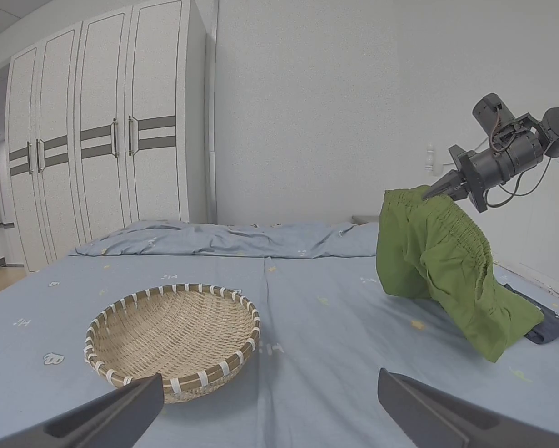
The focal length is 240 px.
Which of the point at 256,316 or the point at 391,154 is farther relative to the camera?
the point at 391,154

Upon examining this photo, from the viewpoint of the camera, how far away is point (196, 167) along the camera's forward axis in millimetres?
1554

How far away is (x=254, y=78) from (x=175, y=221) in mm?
1273

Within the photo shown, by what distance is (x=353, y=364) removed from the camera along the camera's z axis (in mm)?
334

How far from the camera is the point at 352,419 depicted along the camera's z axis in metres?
0.230

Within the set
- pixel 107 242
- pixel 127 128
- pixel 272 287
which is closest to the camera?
pixel 272 287

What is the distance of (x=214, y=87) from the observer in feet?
5.585

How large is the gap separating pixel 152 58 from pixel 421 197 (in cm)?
159.9

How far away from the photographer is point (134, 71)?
1179 millimetres

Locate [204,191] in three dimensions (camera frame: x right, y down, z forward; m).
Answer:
(-0.570, -0.255, 1.774)

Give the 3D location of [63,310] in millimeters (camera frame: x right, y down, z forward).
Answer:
(-535, 194, 423)

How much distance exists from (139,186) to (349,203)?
1.571m

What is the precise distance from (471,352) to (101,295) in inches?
34.42

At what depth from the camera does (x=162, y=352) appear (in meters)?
0.336

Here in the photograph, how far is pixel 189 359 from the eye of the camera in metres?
0.327

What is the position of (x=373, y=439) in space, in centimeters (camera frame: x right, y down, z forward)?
(11.6, 24.9, 19.7)

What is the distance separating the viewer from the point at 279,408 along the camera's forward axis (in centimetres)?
24.7

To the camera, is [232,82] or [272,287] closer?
[272,287]

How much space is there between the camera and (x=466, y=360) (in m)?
0.312

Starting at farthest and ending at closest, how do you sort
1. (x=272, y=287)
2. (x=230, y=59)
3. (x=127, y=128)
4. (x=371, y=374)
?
(x=230, y=59)
(x=127, y=128)
(x=272, y=287)
(x=371, y=374)

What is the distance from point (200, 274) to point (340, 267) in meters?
0.460

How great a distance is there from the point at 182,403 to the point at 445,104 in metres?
1.805

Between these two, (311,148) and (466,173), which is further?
(311,148)
